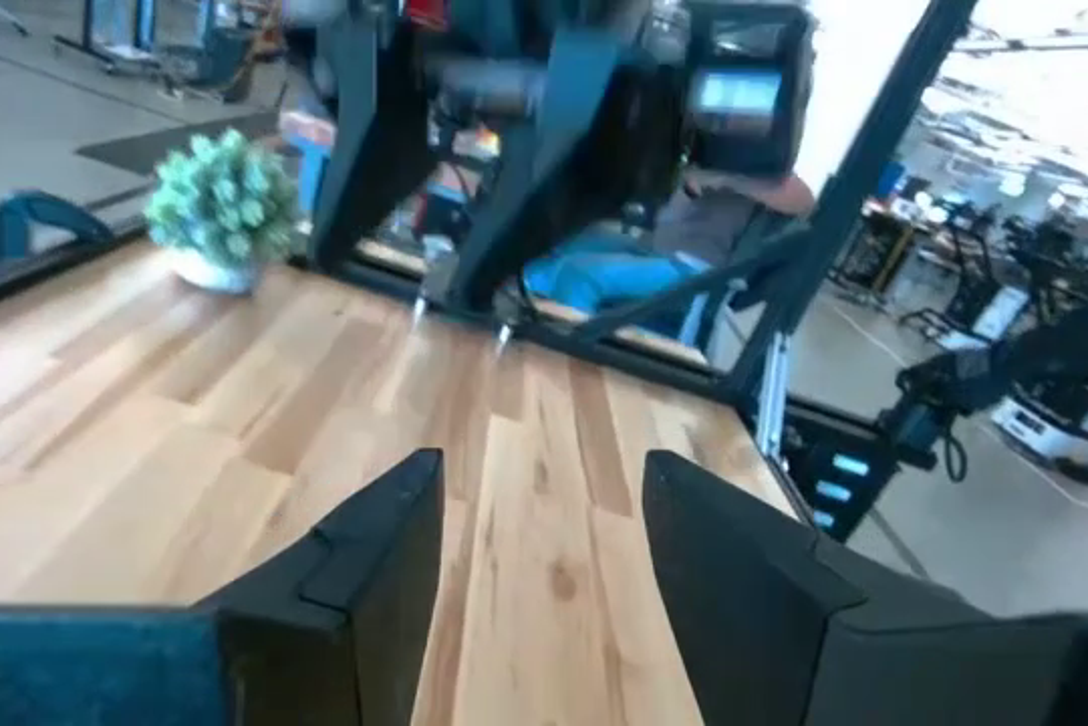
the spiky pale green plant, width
The span of the spiky pale green plant from edge to edge is 132 mm.
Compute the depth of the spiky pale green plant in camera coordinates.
The spiky pale green plant is at a depth of 590 mm.
